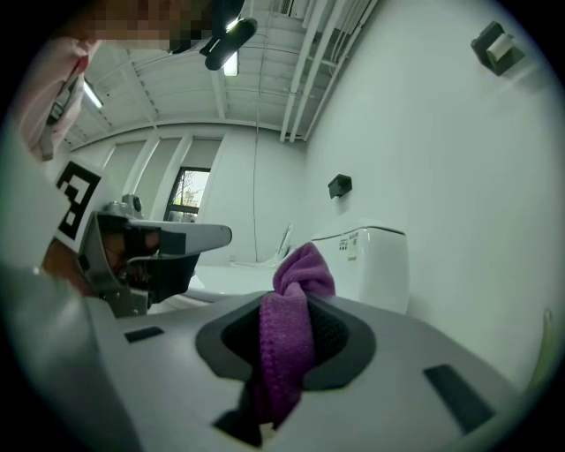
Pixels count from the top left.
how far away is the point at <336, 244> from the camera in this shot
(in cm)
42.7 cm
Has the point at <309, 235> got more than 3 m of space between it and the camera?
Nope
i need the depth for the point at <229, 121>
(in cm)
200.8 cm
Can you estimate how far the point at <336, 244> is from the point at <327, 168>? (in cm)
113.1 cm
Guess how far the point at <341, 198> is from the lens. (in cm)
100.6 cm
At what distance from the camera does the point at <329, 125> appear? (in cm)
133.3 cm
